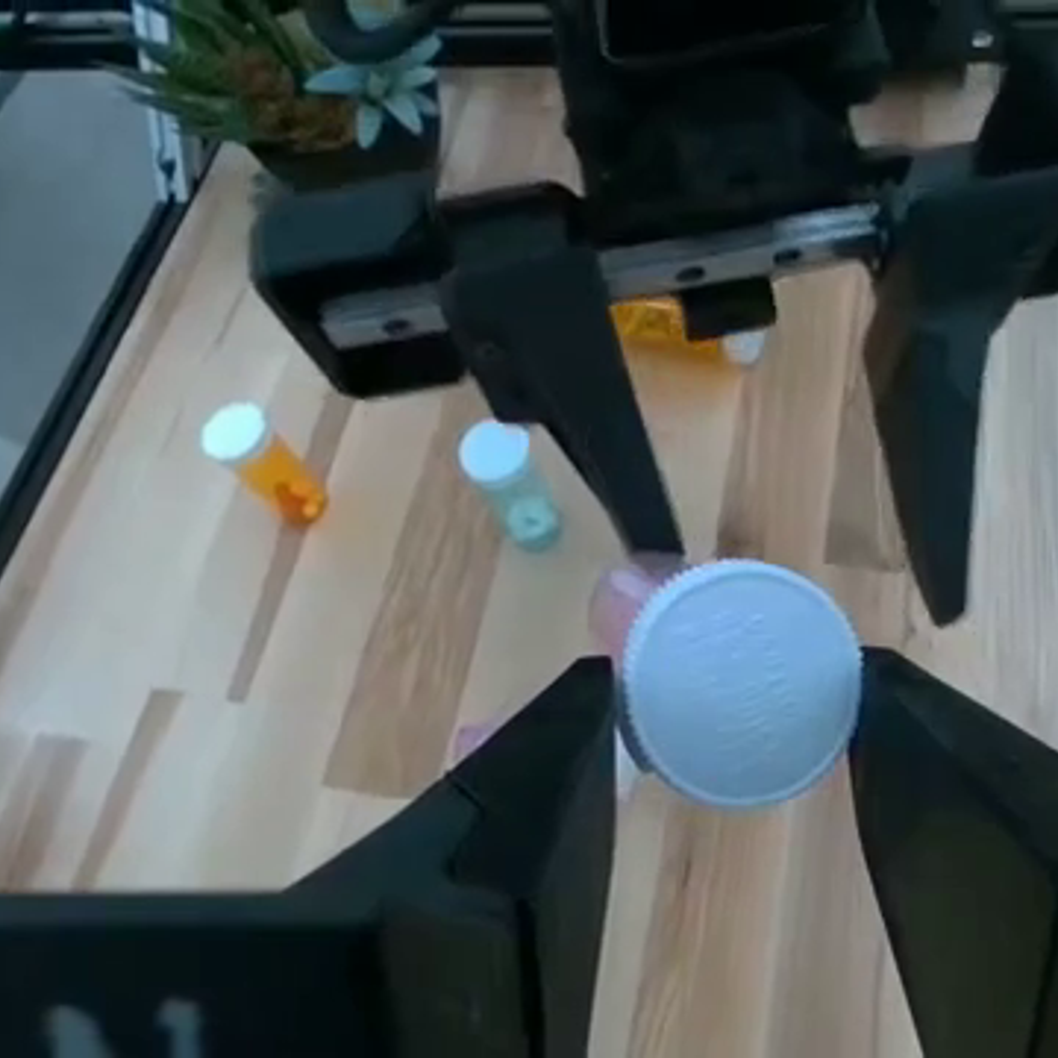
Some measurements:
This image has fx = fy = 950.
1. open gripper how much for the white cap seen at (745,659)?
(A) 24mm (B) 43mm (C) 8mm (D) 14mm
A
